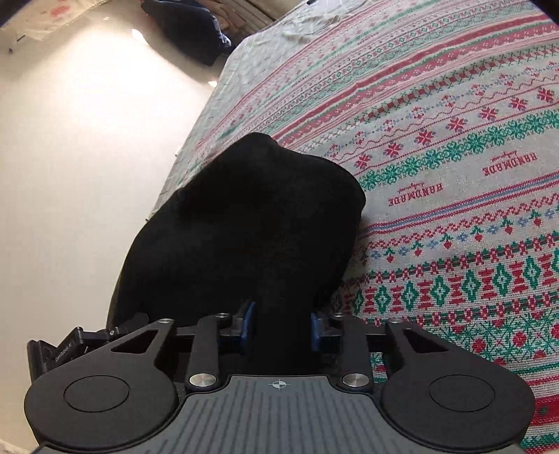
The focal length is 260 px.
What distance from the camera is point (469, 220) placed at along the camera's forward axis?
12.0 centimetres

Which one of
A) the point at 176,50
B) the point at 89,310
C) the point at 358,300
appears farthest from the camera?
the point at 176,50

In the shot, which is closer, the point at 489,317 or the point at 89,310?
the point at 489,317

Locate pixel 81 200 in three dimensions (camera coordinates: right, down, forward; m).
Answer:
(-1.124, -0.227, 1.139)

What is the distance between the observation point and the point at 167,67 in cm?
166.2

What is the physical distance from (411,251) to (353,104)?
0.183 m

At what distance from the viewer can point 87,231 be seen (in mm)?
1149

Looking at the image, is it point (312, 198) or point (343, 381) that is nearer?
point (343, 381)

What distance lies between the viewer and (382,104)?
8.26 inches

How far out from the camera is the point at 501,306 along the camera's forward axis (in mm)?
91

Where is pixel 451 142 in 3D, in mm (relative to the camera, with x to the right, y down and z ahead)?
(118, -69, 144)

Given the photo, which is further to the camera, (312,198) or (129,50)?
(129,50)

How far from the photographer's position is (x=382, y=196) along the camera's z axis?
176 mm

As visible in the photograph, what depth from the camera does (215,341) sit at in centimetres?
7.4

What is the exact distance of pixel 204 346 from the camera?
71 millimetres

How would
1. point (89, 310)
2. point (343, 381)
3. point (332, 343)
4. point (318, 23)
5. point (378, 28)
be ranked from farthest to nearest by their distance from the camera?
point (89, 310), point (318, 23), point (378, 28), point (332, 343), point (343, 381)

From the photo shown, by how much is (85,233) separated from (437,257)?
1.538 m

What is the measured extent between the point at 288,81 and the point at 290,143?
213mm

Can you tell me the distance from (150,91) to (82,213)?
1.057 m

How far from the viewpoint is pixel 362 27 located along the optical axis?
31.9 cm

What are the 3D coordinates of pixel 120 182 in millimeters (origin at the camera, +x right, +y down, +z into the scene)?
(-966, -351, 1326)

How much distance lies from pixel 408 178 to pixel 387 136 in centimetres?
5.3

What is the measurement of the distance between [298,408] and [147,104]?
2.030 meters
